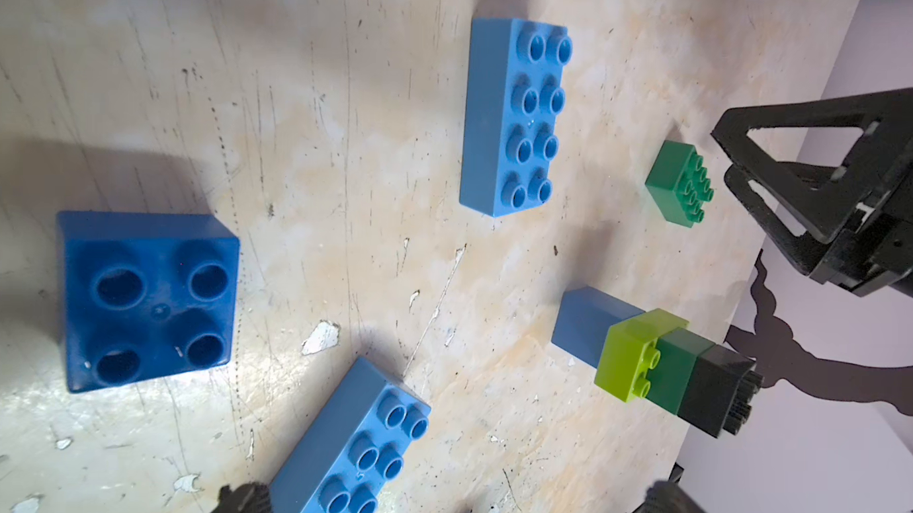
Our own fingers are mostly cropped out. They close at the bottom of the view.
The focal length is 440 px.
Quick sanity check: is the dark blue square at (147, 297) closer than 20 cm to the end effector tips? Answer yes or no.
yes
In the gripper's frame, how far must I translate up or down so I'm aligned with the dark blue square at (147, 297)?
up by 4.0 cm
